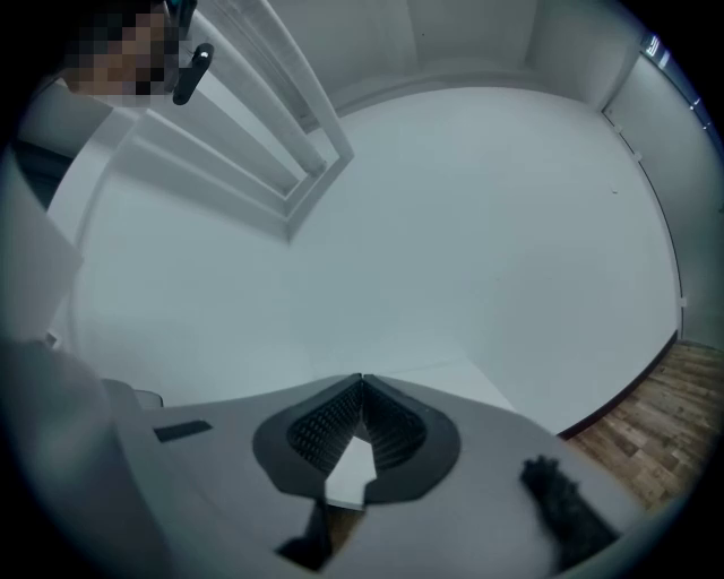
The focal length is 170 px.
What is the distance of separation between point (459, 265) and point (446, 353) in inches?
15.59

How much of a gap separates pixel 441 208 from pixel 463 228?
0.143 m

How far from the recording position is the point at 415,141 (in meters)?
0.801

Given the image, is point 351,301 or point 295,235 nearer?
point 351,301

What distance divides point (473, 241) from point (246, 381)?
1.108 meters

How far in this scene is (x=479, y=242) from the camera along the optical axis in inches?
26.65

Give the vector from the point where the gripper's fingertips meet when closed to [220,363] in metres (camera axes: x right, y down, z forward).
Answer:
(-0.478, 0.203, 0.345)

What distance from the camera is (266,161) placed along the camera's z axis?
770mm

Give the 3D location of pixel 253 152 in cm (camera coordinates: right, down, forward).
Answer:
(-58.5, -73.1, 67.9)

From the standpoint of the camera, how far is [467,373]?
56.1 cm

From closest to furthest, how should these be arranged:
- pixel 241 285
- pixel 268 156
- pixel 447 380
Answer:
pixel 447 380 → pixel 241 285 → pixel 268 156

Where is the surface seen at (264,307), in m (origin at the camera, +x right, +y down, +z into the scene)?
(-0.452, 0.086, 0.716)

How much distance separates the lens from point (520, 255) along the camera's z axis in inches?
24.00

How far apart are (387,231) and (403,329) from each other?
47.7 centimetres

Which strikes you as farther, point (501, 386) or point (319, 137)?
point (319, 137)

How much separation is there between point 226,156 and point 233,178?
0.137 metres

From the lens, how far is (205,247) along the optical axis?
1.608 feet

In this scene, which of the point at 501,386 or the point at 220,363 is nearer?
the point at 220,363

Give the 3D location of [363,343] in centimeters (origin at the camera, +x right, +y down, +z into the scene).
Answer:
(0.2, 26.6, 80.3)

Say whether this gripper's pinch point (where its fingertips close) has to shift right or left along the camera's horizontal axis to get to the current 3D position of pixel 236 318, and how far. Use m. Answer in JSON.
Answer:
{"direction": "left", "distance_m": 0.480}

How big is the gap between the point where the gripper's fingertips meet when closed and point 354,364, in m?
0.774

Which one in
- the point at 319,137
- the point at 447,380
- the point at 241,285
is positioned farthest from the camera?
the point at 319,137

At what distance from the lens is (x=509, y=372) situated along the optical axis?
582mm

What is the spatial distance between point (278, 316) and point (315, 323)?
19.4 centimetres

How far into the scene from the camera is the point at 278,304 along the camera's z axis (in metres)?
0.810

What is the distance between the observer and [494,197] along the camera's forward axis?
0.659m

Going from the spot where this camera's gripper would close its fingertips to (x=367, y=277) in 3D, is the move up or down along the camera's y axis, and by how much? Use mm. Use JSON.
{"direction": "up", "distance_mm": 105}
